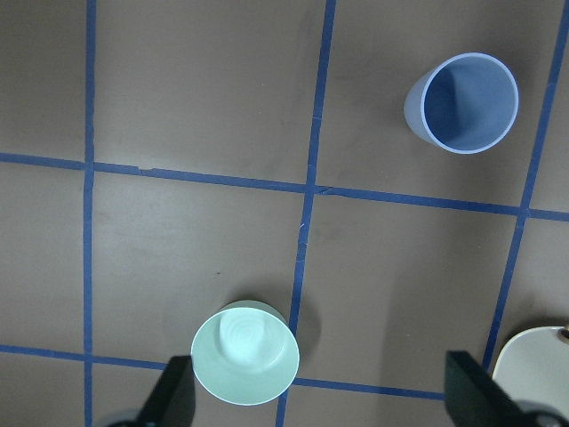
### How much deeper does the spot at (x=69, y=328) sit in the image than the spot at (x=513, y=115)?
0.164 metres

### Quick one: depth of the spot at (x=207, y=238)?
0.470 metres

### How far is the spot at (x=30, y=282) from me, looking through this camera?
0.487 metres

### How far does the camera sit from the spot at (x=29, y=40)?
0.428 metres

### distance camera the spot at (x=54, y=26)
0.424 metres

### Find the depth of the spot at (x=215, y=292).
0.483 metres

